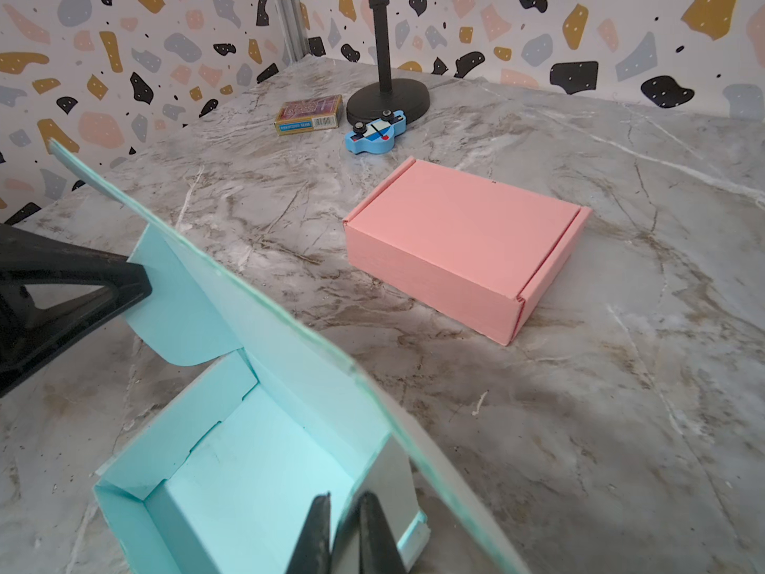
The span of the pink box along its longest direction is 15.7 centimeters.
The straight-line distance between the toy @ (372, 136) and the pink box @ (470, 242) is 23.2 centimeters.
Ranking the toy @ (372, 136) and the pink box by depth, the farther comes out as the toy.
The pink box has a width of 10.9 centimeters.
